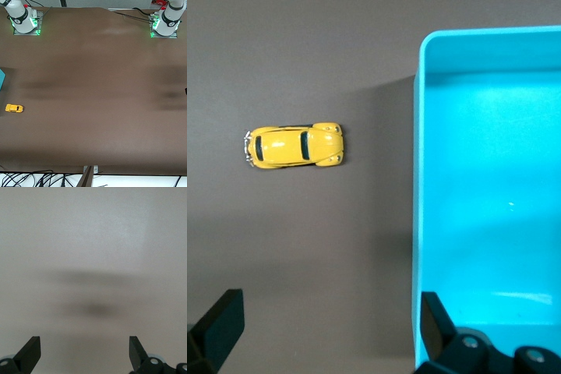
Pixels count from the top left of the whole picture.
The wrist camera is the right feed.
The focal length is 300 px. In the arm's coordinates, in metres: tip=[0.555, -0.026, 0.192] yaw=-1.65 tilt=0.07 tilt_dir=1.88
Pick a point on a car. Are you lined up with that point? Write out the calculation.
Car: at (295, 147)
Going straight down, the gripper lands at: (355, 214)
Offset right in the image ≈ -0.060 m
Offset up in the image ≈ 0.081 m
Image right, in the arm's axes = (cos(yaw), sin(yaw)) = (cos(-1.65), sin(-1.65)) = (-0.079, -0.997)
Image up, in the arm's axes = (-sin(yaw), cos(yaw)) = (0.997, -0.079)
Move = offset right × image right + offset up × image up = -0.060 × (-0.079, -0.997) + 0.081 × (0.997, -0.079) = (0.085, 0.053) m
Goal = tip + move = (0.555, -0.026) + (0.085, 0.053) = (0.640, 0.027) m
Length of the move = √(0.085² + 0.053²) = 0.100 m
Lined up (within 0.02 m)? 0.100 ≥ 0.02, so no
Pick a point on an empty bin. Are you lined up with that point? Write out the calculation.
Empty bin: at (509, 195)
Going straight down, the gripper lands at: (355, 214)
Offset right in the image ≈ 0.179 m
Offset up in the image ≈ 0.022 m
Image right, in the arm's axes = (cos(yaw), sin(yaw)) = (cos(-1.65), sin(-1.65)) = (-0.079, -0.997)
Image up, in the arm's axes = (-sin(yaw), cos(yaw)) = (0.997, -0.079)
Move = offset right × image right + offset up × image up = 0.179 × (-0.079, -0.997) + 0.022 × (0.997, -0.079) = (0.008, -0.180) m
Goal = tip + move = (0.555, -0.026) + (0.008, -0.180) = (0.563, -0.206) m
Length of the move = √(0.008² + (-0.180)²) = 0.180 m
Lined up (within 0.02 m)? 0.180 ≥ 0.02, so no
